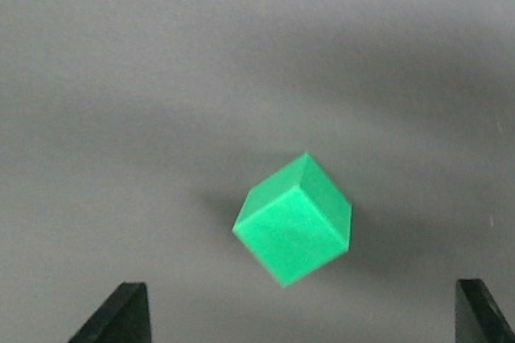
TCP line-up move for the green cube at (x=291, y=220)	0.8 centimeters left; 1.6 centimeters up.
the green cube at (x=291, y=220) approach depth from the jaw tips	5.1 centimeters.
